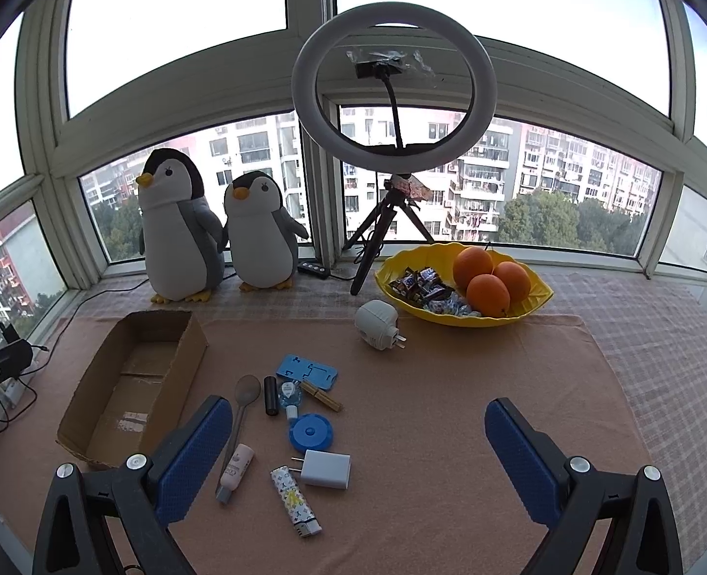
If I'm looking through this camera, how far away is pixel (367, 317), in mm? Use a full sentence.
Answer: Seen from the camera, pixel (367, 317) lies at a depth of 404 mm.
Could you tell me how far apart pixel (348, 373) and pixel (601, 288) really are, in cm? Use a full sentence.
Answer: The 3D distance between pixel (348, 373) and pixel (601, 288) comes to 60.4 cm.
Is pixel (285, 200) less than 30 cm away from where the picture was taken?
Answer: no
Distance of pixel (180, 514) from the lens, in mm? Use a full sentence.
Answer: Pixel (180, 514) has a depth from the camera of 57 mm.
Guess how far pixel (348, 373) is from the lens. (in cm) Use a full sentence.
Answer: Looking through the camera, pixel (348, 373) is about 38.6 cm away.
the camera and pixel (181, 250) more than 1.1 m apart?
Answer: no
